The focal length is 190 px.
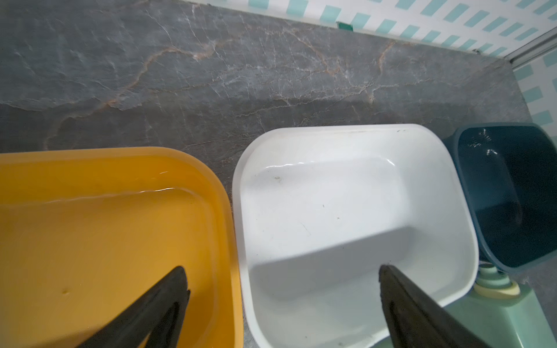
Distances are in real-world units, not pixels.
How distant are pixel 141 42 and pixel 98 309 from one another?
23.5cm

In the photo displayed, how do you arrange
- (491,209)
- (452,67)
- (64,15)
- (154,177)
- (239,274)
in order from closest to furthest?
1. (239,274)
2. (154,177)
3. (64,15)
4. (491,209)
5. (452,67)

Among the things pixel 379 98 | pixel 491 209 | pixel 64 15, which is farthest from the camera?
pixel 491 209

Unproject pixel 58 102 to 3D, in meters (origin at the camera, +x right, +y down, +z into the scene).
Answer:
(-0.199, -0.055, 0.173)

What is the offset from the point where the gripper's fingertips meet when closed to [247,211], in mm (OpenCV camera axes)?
(-35, -9, 105)

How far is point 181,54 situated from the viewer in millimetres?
218

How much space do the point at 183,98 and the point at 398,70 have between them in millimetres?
335

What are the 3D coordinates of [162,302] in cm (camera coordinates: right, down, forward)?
(-4.9, 5.1, 8.0)

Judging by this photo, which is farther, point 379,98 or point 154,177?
point 379,98

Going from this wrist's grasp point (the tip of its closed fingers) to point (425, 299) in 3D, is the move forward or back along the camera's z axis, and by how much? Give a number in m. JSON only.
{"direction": "back", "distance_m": 0.030}

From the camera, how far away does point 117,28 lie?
0.203 m

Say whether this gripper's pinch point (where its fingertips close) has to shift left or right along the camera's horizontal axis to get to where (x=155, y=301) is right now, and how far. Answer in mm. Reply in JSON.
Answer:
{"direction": "left", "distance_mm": 49}

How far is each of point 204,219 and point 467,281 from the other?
26.1 cm

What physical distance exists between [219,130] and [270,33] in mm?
150

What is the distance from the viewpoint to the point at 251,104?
0.230m

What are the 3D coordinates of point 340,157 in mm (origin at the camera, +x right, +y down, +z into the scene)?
(76, -13, 246)

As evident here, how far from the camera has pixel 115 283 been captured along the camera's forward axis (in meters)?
0.155

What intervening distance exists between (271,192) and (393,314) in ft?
0.482

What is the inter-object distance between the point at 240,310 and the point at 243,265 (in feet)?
0.081

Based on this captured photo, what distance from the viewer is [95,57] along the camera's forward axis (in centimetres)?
19.1

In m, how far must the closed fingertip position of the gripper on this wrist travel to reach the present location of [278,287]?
0.115

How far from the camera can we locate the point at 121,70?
19.5 cm

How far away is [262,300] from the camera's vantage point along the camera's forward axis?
18.7 centimetres

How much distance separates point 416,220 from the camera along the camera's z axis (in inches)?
9.90

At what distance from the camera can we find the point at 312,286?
203 millimetres

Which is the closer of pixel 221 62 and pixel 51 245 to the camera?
pixel 51 245

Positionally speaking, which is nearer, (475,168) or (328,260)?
(328,260)
